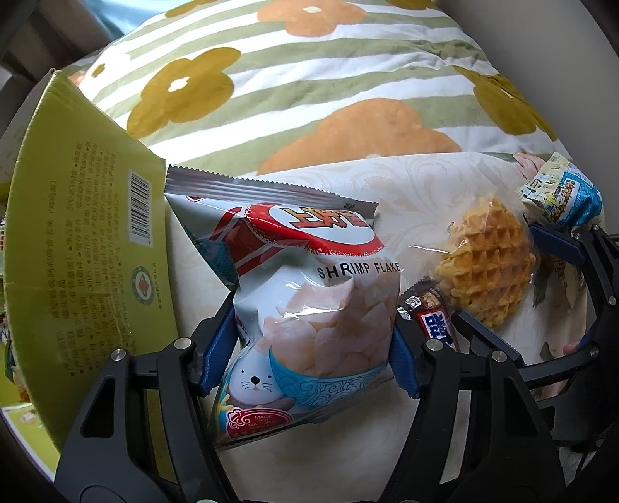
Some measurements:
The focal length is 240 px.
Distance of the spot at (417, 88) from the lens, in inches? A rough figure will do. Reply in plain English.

About 13 inches.

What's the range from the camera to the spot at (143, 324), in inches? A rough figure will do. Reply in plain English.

Looks like 4 inches.

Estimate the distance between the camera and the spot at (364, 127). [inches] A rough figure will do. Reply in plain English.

It's about 12 inches away.

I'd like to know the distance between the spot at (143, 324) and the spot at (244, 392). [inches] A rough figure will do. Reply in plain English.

The distance is about 3 inches.

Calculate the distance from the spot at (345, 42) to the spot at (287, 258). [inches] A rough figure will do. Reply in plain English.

About 23 inches apart.

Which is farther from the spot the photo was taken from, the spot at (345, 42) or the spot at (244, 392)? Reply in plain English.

I think the spot at (345, 42).

